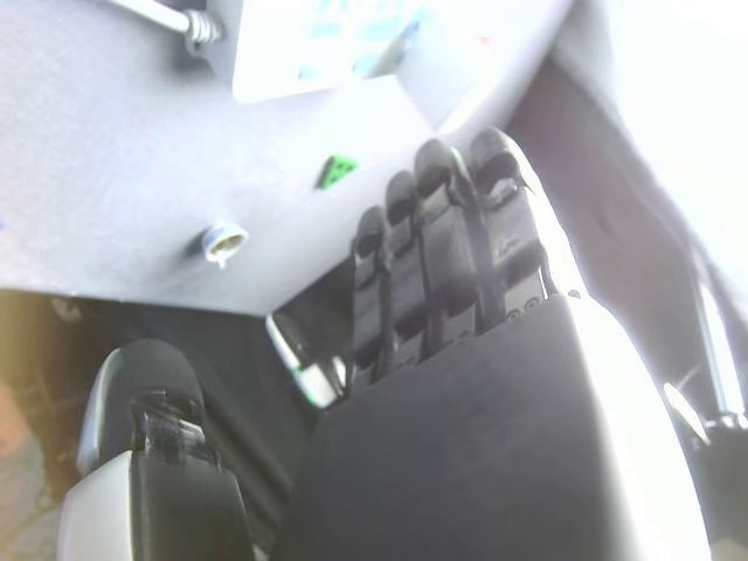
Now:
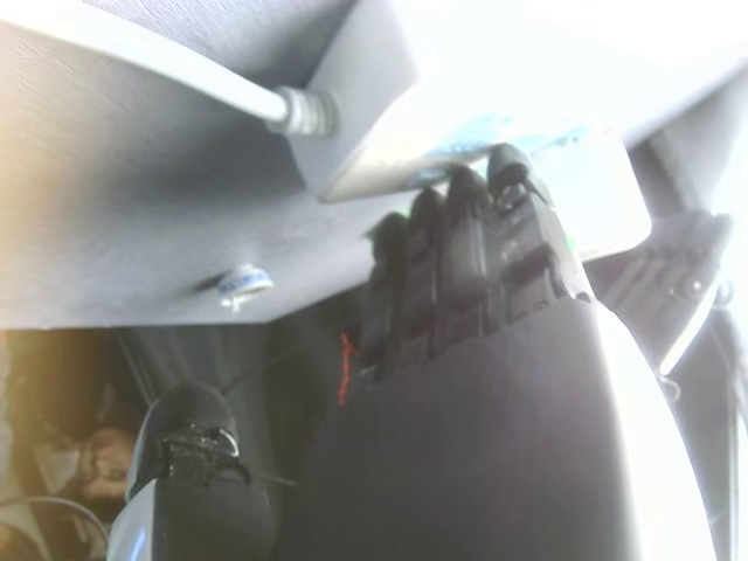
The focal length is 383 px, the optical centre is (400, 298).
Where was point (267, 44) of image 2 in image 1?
out of view
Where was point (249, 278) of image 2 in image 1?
[225, 229]
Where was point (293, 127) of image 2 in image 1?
[195, 34]
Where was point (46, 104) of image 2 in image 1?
[51, 47]
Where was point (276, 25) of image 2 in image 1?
out of view
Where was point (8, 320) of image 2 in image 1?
[45, 279]
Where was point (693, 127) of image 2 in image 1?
[579, 33]
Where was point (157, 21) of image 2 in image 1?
out of view
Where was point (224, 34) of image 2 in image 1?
out of view
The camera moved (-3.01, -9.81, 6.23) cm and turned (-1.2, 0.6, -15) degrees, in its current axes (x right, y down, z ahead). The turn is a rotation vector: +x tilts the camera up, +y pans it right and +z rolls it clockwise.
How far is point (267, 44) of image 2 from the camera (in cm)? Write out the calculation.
In image 1: out of view, so can't triangulate
Depth ~ 10.4 cm
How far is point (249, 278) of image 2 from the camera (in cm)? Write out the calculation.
In image 1: (225, 229)
Lens distortion: small
Without the rotation = (225, 229) rotated by (1.2, -0.6, 15) degrees = (244, 176)
Disparity in y = 176 - 278 = -102 px
Pixels from centre = 176 - 298 = -122 px
Depth = (focal length * move down - pixels from centre * move ahead) / disparity = (383 * (-9.81) - (-122) * 6.23) / (-102) = (-3757.23 - (-760.06)) / (-102) = -2997.17 / (-102) = 29.4 cm
